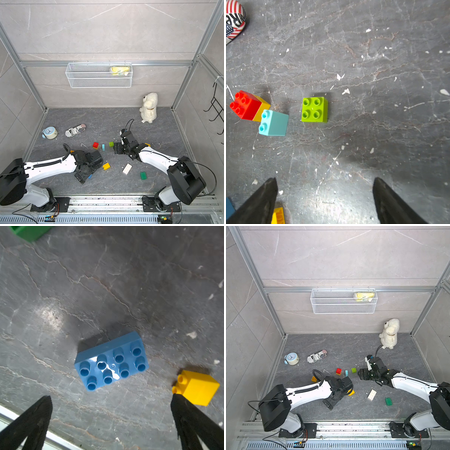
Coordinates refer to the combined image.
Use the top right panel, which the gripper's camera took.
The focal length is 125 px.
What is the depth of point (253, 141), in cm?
21.7
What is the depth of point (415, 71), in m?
0.15
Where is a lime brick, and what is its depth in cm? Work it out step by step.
Position in the image: (314, 109)
Edges: (314, 122), (315, 97)
Span in pixels = √((315 - 314)² + (122 - 97)²) = 25 px
Physical span ≈ 3.1 cm
Depth = focal length × physical span / span in pixels = 125 × 3.1 / 25 = 15.5 cm
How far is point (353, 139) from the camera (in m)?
0.17
